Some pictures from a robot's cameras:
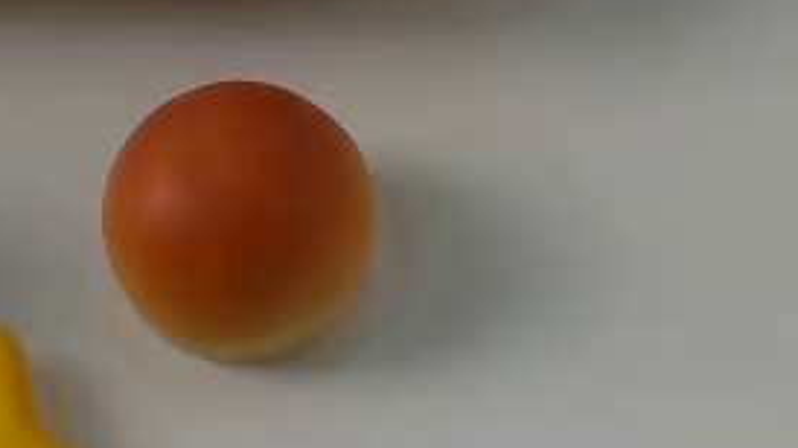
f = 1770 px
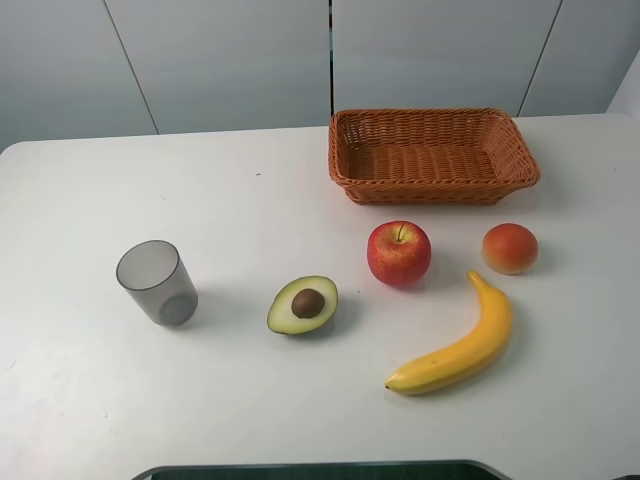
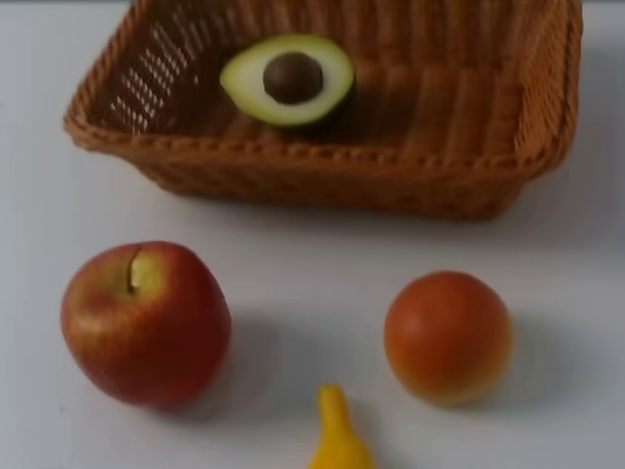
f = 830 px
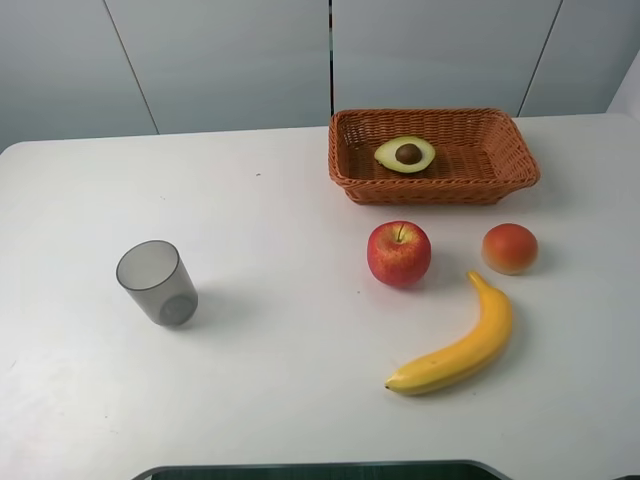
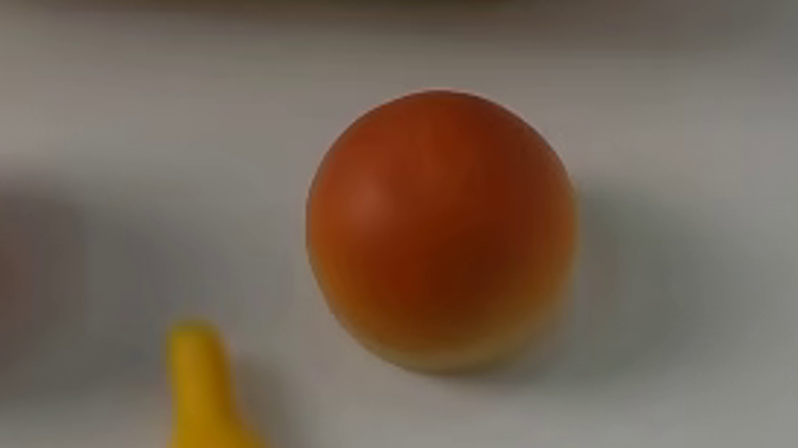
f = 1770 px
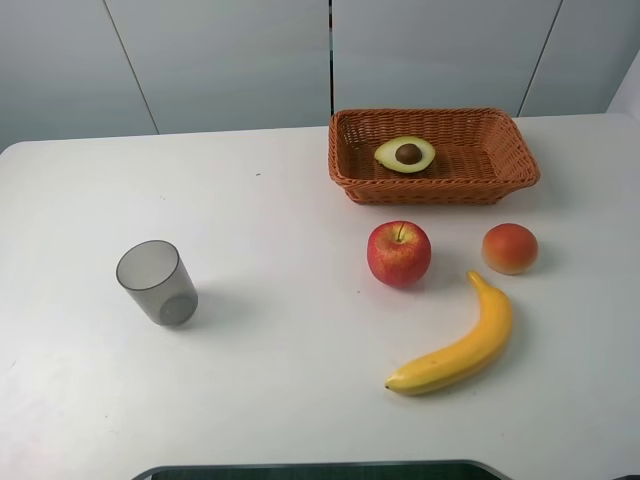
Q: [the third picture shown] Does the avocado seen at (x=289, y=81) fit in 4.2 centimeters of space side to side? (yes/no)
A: no
